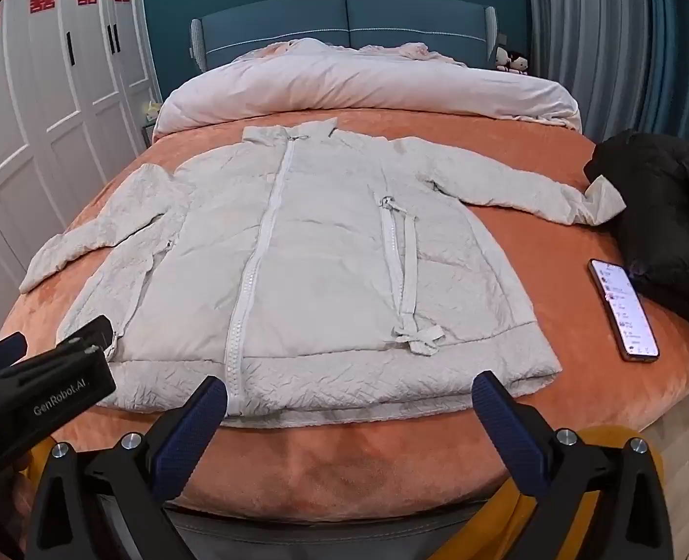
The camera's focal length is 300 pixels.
From the lens, the surface at 387,137 is about 653 mm away.
From the lens, the surface at 223,130 is about 856 mm away.
Measured point to point, the surface at 386,407 and the surface at 227,153 are 589 mm apart.
Looking through the camera, the surface at 227,153 is about 569 mm away.
The surface at 382,240 appears at a camera distance of 311 mm.
Seen from the camera, the surface at 233,463 lies at a depth of 192 mm.
Looking through the camera, the surface at 384,476 is about 184 mm away.
